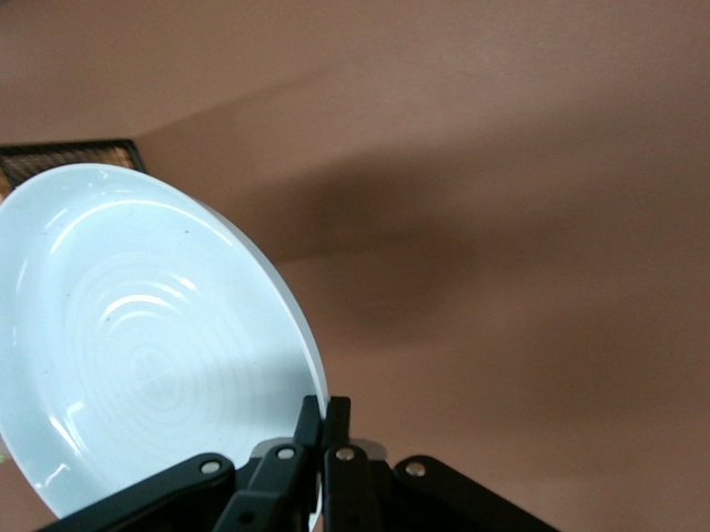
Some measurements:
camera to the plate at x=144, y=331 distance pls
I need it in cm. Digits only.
18.5

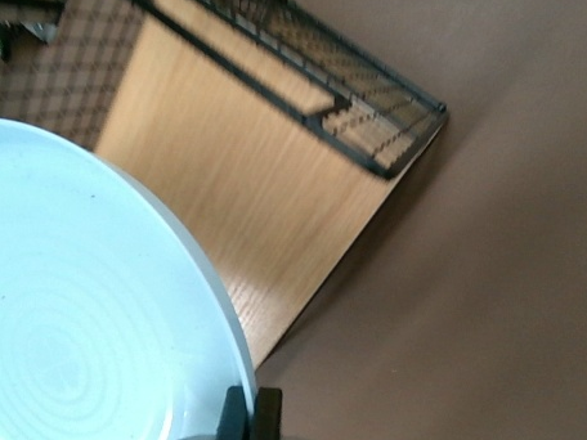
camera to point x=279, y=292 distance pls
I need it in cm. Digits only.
26.7

